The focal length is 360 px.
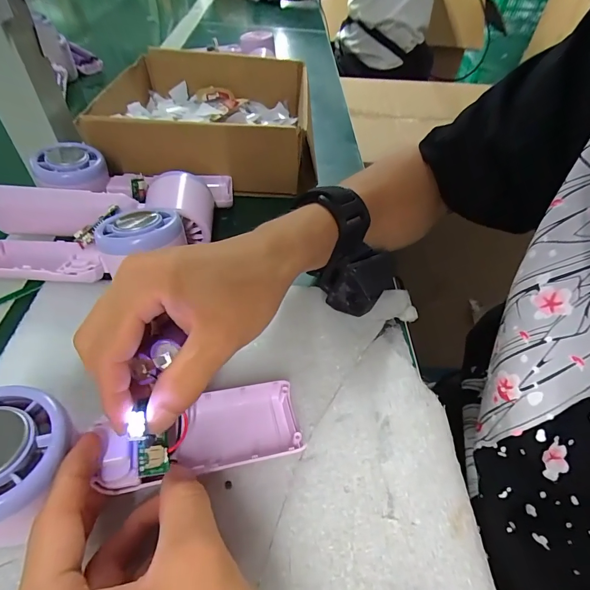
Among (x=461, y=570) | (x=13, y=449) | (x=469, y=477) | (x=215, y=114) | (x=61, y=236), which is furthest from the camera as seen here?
(x=215, y=114)

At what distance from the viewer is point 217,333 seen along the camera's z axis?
177mm

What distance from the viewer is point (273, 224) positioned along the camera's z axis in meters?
0.236

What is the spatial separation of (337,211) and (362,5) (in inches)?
44.36

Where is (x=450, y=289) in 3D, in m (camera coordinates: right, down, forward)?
(0.372, -0.012, 0.867)

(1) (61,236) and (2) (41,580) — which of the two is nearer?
(2) (41,580)

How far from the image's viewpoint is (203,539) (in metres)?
0.133

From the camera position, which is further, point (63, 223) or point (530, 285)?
point (63, 223)

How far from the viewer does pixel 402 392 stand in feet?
0.759

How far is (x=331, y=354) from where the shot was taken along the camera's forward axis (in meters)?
0.251

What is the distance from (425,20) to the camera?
1.086m

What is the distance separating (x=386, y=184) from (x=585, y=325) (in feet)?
0.538

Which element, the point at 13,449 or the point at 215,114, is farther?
the point at 215,114

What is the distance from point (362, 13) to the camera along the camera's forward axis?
3.461 feet

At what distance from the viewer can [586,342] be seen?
0.637ft

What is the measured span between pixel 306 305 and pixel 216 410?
0.345ft

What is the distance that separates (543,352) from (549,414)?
0.113 ft

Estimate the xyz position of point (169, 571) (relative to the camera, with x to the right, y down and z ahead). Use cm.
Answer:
(-4.2, 9.3, 12.2)

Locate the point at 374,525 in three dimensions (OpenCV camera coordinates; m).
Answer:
(0.041, 0.117, 0.185)

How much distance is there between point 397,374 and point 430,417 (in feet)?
0.107

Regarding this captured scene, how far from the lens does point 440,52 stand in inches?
52.09

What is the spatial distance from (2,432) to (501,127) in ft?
1.086

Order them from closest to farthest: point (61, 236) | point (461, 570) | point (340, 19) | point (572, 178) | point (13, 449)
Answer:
point (13, 449) → point (461, 570) → point (572, 178) → point (61, 236) → point (340, 19)
